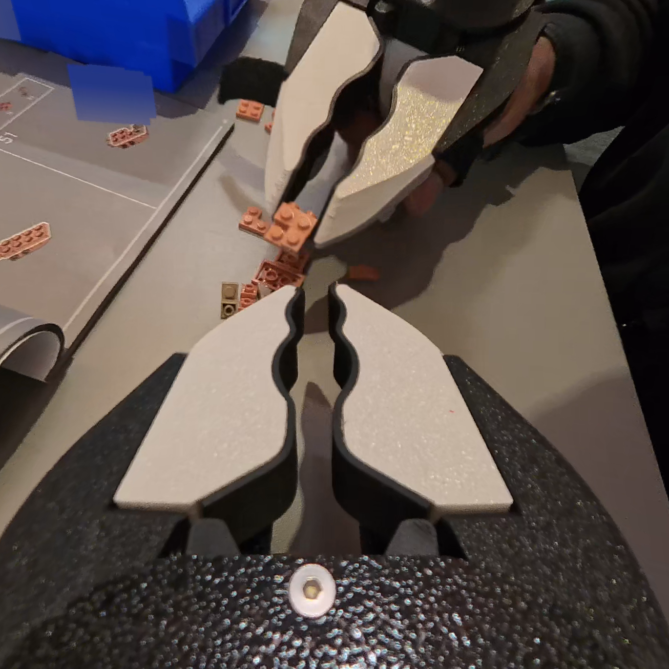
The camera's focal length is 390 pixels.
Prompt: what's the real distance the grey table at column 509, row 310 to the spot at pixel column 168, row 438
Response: 8.6 inches or so.

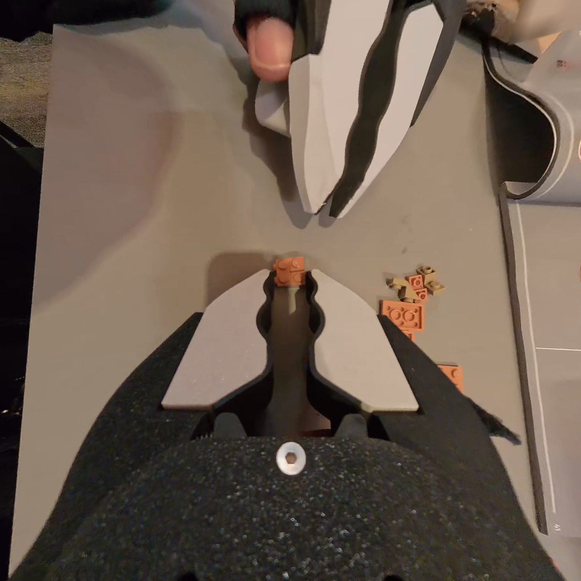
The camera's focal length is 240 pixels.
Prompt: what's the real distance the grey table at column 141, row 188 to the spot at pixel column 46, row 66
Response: 67.1 inches or so.

